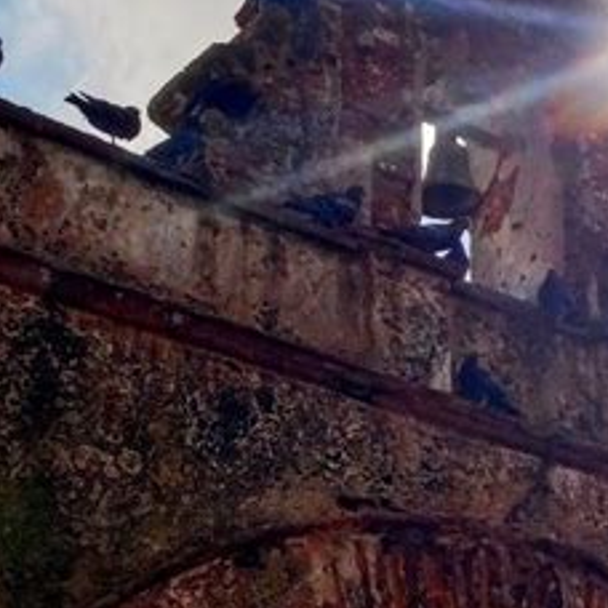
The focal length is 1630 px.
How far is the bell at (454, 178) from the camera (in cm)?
661.3
